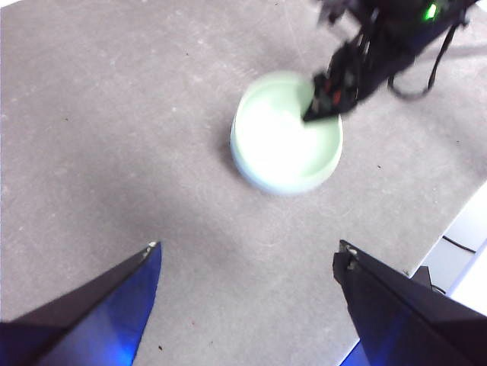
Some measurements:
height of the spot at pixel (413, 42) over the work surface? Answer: approx. 225 mm
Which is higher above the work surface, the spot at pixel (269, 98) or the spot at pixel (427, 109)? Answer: the spot at pixel (269, 98)
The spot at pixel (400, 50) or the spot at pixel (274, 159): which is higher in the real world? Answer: the spot at pixel (400, 50)
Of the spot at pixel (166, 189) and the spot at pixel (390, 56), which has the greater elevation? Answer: the spot at pixel (390, 56)
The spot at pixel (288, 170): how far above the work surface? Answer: approx. 76 mm
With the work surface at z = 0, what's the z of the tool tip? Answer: approx. 308 mm
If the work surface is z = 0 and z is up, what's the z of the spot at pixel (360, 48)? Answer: approx. 197 mm
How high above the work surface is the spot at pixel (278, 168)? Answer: approx. 77 mm
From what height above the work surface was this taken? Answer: approx. 437 mm
